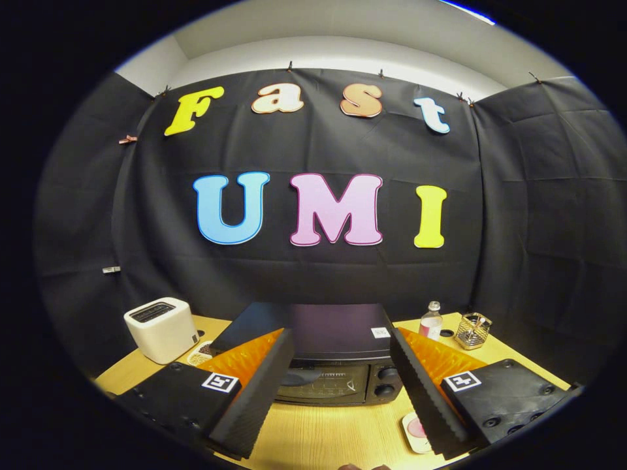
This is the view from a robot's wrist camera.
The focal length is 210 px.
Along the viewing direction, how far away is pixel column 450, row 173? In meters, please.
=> Estimated at 0.820 meters.
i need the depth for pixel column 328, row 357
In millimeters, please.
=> Close to 255 millimeters.
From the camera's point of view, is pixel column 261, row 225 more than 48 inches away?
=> no
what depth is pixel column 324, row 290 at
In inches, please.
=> Roughly 31.7 inches from the viewpoint.
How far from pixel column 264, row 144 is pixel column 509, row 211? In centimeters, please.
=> Straight line: 115.5 centimeters.
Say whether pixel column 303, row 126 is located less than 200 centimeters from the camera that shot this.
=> yes
